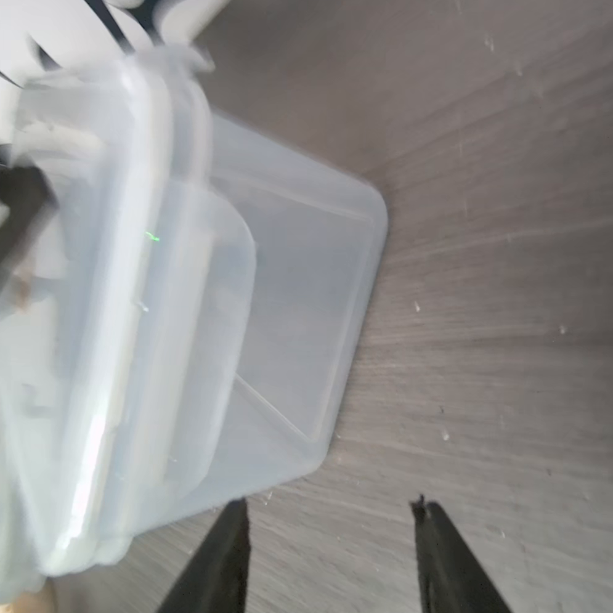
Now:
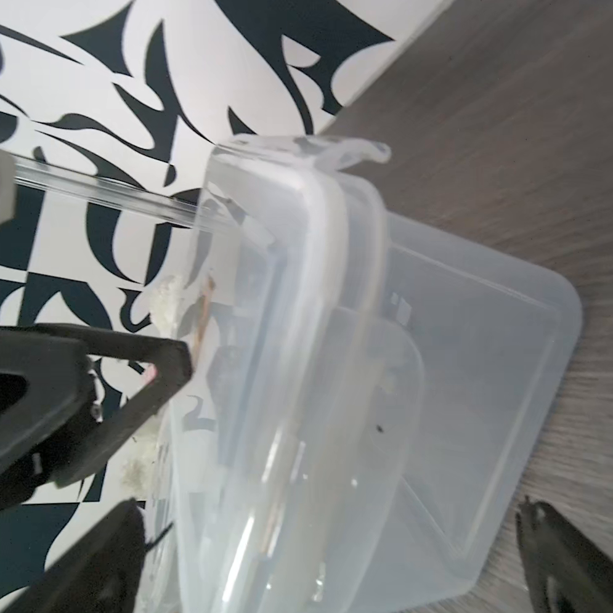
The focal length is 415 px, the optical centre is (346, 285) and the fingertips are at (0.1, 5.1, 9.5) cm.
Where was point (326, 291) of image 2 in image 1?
[156, 166]
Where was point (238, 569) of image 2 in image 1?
[97, 442]
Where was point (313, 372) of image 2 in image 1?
[150, 242]
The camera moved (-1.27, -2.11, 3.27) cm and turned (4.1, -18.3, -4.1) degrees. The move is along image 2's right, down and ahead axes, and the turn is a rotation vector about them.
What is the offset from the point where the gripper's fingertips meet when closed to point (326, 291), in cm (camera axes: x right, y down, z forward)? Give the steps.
Match in image 1: (156, 166)
Lens distortion: small, but non-square pixels can throw off triangulation
Depth ≈ 9.2 cm
Right of the camera = (x - centre x) * depth / focal length = (326 - 346) * 9.2 / 415 = -0.4 cm
Down from the camera = (y - centre y) * depth / focal length = (291 - 285) * 9.2 / 415 = 0.1 cm
From the fingertips = (right, down, depth) - fingertips = (-0.4, 0.1, 9.2) - (0.1, 5.1, 9.5) = (-0.5, -5.0, -0.3) cm
Would the fingertips close on that exact spot? no
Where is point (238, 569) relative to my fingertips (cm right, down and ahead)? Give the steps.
Match in image 1: (97, 442)
Lens distortion: small
Without the rotation = (97, 442) rotated by (-4.1, 18.3, 4.1) degrees = (239, 442)
Shift in y = 442 - 569 = -127 px
Pixels from centre = 442 - 285 = 157 px
Depth = (focal length * move down - pixels from centre * move ahead) / shift = (415 * (-2.11) - 157 * 3.27) / (-127) = (-875.65 - 513.39) / (-127) = -1389.04 / (-127) = 10.9 cm
Right of the camera ≈ -2.8 cm
Down from the camera ≈ 7.0 cm
From the fingertips = (right, down, depth) - fingertips = (-2.8, 7.0, 10.9) - (0.1, 5.1, 9.5) = (-2.9, 1.9, 1.4) cm
Would the fingertips close on that exact spot? no
